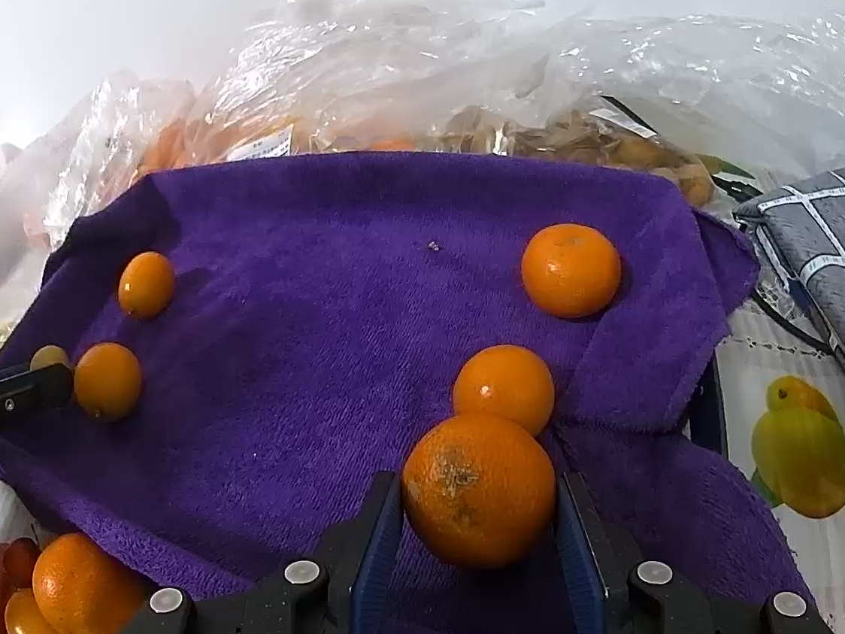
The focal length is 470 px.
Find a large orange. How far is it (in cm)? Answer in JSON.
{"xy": [479, 484], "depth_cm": 10.2}
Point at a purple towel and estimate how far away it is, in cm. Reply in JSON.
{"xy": [341, 284], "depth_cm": 20.2}
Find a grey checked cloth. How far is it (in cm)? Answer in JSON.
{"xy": [822, 233], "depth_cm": 16.7}
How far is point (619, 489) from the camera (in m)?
0.134
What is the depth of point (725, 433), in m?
0.116
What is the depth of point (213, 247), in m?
0.230
